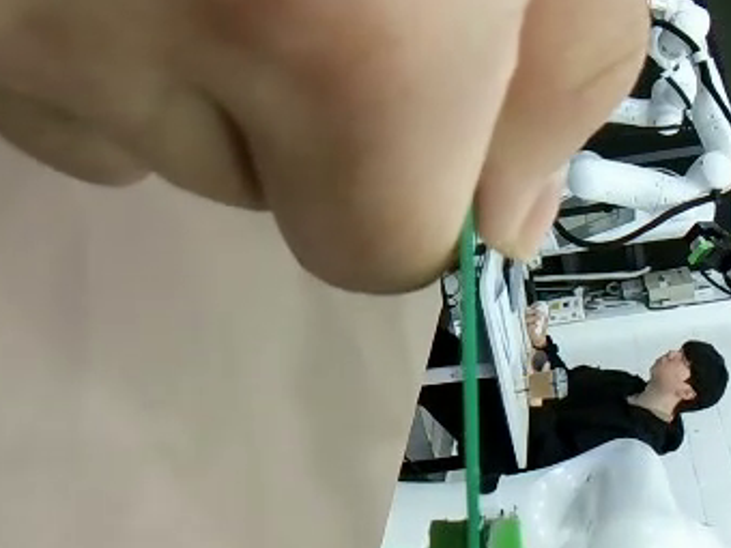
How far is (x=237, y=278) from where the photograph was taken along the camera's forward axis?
0.466 meters

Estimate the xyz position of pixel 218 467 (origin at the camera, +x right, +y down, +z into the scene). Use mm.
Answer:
(-80, 101, 401)

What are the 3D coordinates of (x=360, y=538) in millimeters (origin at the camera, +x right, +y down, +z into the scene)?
(-7, 201, 573)

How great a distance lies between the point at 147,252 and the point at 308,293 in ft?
0.667

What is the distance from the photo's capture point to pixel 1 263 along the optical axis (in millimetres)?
278

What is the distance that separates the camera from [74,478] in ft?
0.962

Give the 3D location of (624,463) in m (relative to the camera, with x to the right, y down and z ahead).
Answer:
(0.311, 0.227, 0.885)

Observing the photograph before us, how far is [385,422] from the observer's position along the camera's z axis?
26.77 inches

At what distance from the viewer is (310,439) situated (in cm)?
52.5

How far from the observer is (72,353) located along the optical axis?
1.013 ft

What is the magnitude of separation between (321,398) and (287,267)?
9.7 centimetres

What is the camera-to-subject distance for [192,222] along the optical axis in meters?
0.425

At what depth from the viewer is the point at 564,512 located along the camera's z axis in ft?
2.867

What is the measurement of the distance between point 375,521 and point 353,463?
5.8 centimetres

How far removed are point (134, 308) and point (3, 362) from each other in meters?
0.094

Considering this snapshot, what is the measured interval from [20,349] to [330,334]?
333 millimetres

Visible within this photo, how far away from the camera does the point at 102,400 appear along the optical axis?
1.057 feet

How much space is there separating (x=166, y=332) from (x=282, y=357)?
0.443 feet
